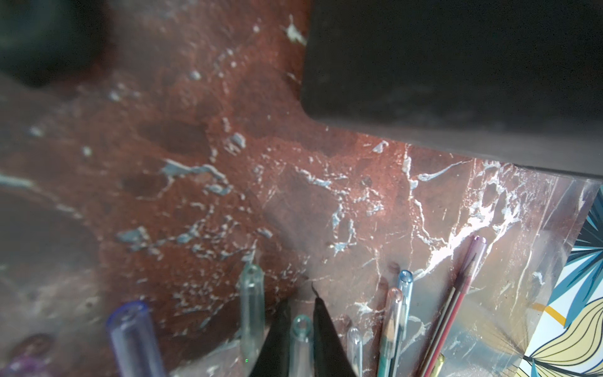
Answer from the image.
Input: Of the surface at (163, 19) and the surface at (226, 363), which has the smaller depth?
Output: The surface at (163, 19)
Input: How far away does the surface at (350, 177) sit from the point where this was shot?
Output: Approximately 0.098 m
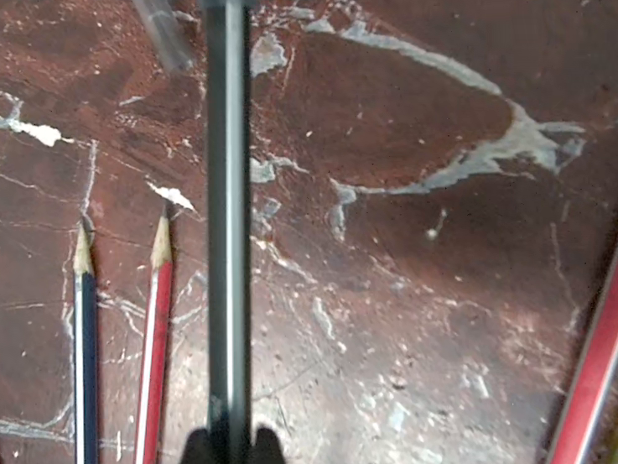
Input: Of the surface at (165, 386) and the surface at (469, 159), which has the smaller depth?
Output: The surface at (469, 159)
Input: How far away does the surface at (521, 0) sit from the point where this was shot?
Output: Approximately 0.147 m
